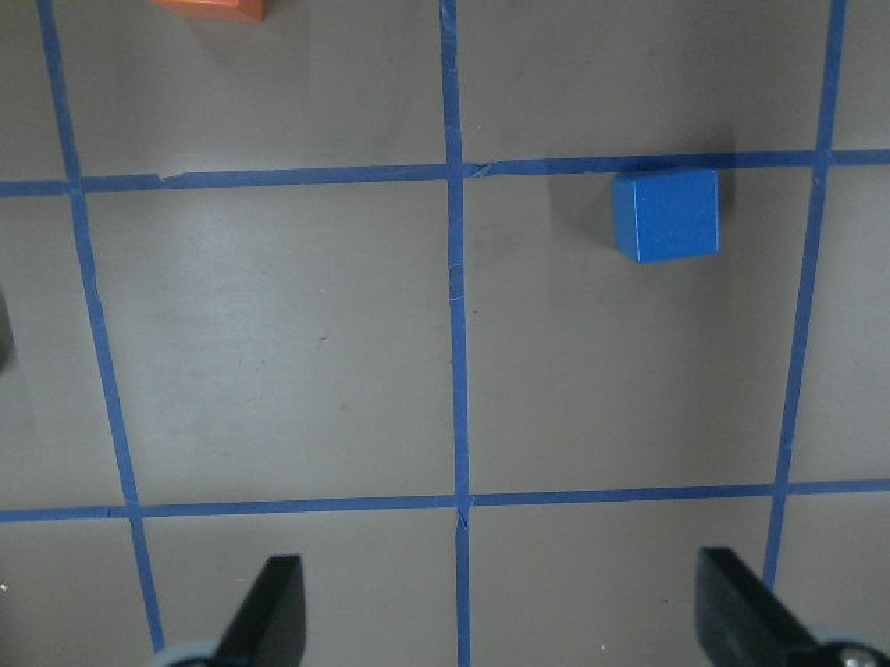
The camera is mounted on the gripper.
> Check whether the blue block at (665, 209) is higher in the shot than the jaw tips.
yes
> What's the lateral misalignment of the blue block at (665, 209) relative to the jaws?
right: 0.114 m
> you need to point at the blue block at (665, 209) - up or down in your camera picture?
up
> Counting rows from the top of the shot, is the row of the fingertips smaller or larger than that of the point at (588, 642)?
smaller
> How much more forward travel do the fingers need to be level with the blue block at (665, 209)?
0.225 m
